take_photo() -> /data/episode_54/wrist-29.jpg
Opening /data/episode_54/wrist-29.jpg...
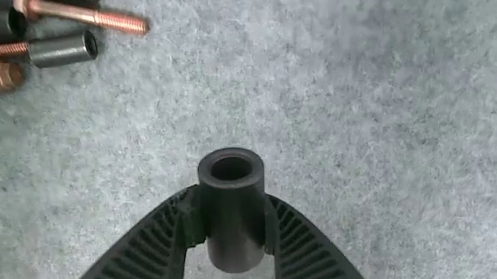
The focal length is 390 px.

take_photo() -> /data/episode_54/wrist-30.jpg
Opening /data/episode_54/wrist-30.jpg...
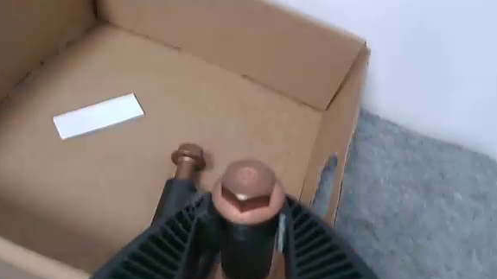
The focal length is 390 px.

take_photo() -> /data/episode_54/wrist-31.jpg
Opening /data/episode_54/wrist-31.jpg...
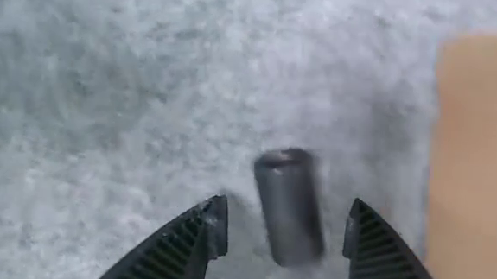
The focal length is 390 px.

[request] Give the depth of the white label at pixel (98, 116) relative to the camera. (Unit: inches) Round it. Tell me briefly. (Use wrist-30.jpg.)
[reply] Around 9 in.
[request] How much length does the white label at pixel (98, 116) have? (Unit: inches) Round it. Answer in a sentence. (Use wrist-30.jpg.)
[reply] My estimate is 2 in.
